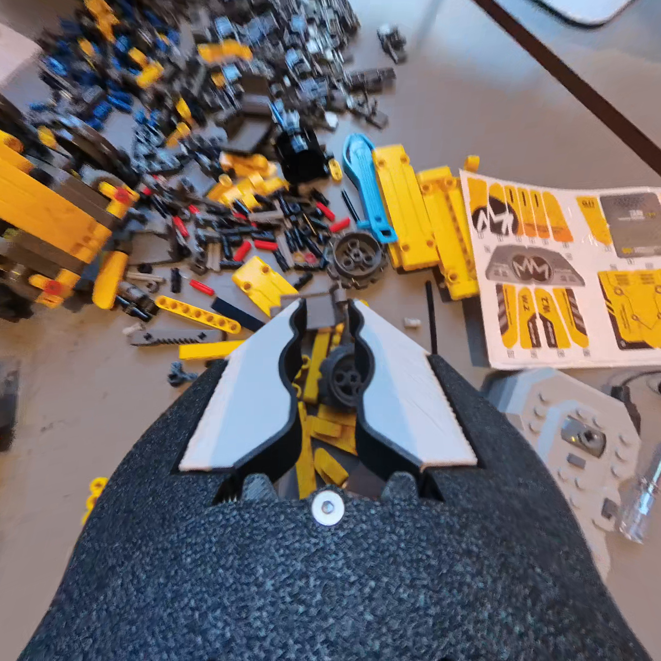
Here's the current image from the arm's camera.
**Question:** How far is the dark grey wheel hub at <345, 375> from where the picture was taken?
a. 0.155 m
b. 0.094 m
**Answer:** a

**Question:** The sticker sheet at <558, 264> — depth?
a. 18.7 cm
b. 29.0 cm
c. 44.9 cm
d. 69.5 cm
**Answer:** a

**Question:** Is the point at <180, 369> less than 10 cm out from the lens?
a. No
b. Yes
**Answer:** a

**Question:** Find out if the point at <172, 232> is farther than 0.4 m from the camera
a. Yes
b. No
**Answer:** b

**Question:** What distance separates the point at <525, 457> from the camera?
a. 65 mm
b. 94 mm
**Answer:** a

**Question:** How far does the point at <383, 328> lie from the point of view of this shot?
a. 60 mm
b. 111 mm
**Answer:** b

